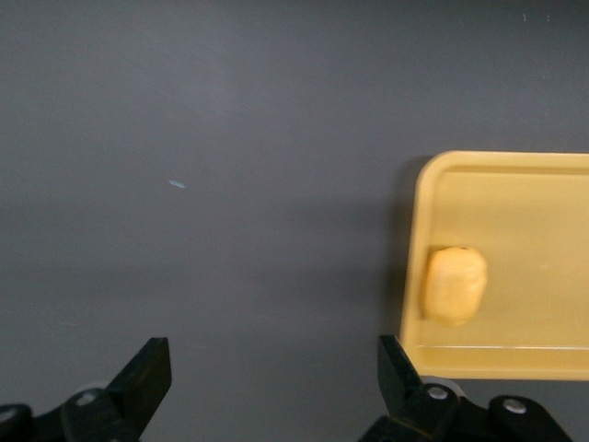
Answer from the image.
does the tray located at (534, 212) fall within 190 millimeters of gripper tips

Nope.

